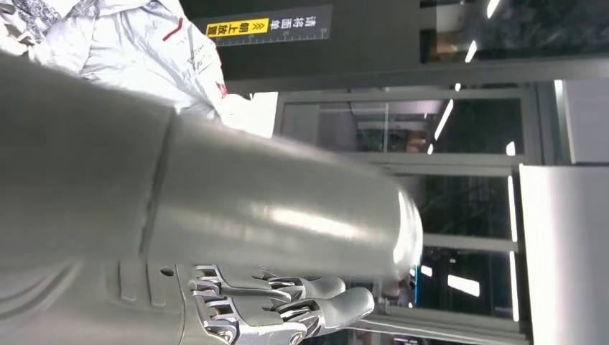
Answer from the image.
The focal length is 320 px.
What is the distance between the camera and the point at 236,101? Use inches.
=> 24.2
